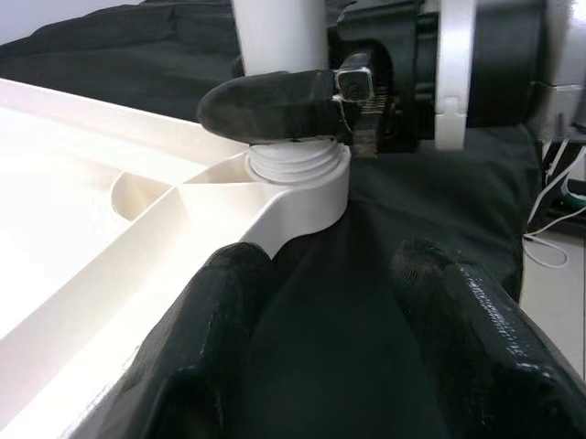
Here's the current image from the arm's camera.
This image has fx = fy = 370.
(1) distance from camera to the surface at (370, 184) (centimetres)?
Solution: ~24.7 centimetres.
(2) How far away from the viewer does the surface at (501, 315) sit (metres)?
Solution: ~0.063 metres.
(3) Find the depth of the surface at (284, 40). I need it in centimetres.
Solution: ~14.3 centimetres.
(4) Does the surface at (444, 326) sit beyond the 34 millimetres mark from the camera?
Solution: Yes.
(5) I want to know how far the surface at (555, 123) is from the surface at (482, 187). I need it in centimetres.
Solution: ~11.8 centimetres.
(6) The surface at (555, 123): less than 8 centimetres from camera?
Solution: No.
